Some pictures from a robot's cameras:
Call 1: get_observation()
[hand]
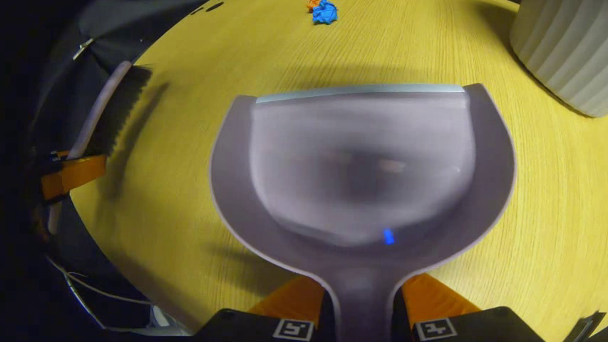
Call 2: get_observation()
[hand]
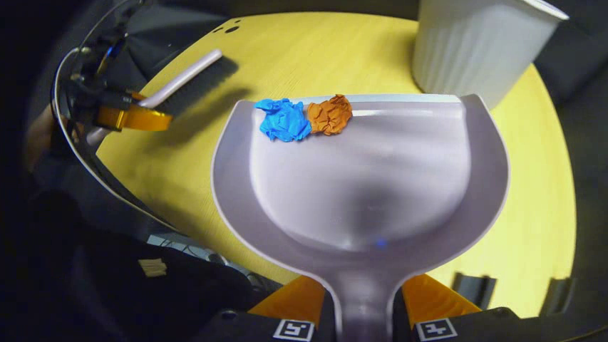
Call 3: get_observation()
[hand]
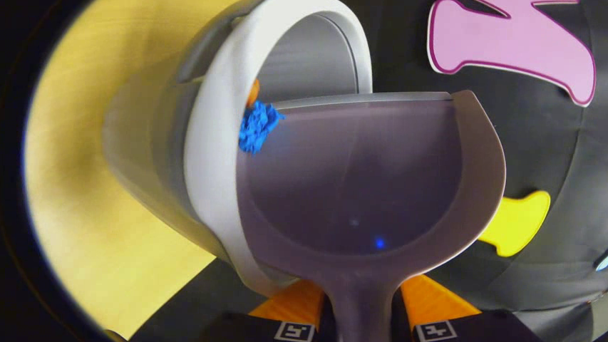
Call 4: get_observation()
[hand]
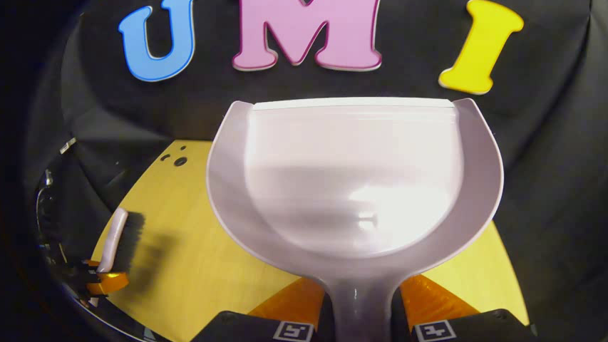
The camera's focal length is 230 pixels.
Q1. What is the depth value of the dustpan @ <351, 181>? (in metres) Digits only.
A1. 0.159

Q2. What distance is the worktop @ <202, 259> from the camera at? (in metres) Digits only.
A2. 0.425

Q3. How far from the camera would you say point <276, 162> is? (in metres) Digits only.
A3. 0.177

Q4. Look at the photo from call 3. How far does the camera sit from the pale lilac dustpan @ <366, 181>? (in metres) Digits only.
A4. 0.152

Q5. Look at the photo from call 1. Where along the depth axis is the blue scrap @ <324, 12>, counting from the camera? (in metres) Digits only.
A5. 0.226

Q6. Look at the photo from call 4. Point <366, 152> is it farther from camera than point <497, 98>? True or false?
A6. false

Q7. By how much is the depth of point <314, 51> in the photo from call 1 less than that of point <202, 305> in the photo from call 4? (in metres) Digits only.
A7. 0.120

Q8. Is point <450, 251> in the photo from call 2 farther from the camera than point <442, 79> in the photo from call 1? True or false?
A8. false

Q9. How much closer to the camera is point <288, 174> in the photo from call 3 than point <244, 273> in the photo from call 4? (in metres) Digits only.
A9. 0.232

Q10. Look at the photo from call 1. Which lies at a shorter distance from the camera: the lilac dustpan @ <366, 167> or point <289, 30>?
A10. lilac dustpan @ <366, 167>

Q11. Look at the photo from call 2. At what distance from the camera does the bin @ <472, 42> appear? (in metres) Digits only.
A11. 0.124

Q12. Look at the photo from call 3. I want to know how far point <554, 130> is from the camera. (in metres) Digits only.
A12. 0.191

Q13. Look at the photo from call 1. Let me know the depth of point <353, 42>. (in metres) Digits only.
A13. 0.210

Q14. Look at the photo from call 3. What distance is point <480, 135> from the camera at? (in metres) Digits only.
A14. 0.121

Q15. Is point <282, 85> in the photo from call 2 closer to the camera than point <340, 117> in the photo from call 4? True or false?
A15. false

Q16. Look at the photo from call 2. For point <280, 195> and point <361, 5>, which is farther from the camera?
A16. point <361, 5>

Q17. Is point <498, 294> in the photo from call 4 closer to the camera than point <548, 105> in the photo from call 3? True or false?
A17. false

